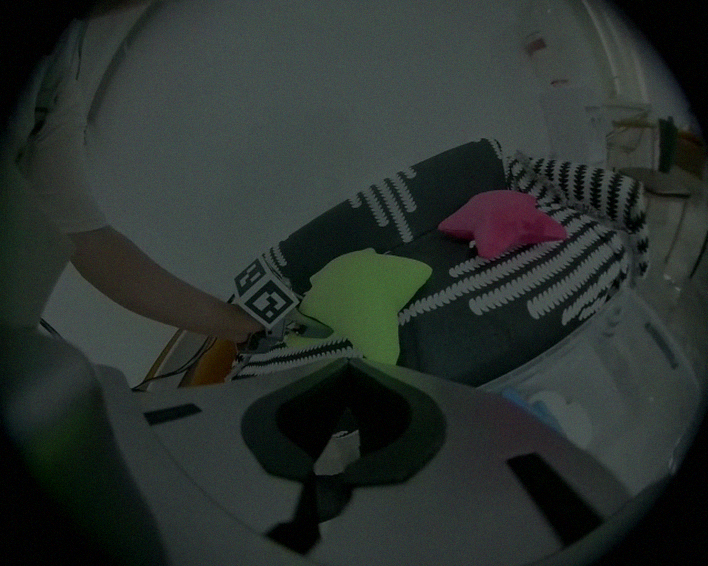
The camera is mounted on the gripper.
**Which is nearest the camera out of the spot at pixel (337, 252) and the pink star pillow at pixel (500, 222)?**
the pink star pillow at pixel (500, 222)

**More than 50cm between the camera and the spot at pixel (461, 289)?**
no

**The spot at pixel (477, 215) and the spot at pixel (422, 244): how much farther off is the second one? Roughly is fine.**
24cm

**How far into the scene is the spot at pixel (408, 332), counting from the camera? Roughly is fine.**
39cm

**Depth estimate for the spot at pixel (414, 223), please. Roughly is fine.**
66cm

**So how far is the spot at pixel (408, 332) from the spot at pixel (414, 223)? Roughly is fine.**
47cm

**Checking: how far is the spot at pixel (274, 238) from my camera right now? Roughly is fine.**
92cm

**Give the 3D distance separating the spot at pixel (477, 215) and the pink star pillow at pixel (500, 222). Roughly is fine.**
7cm

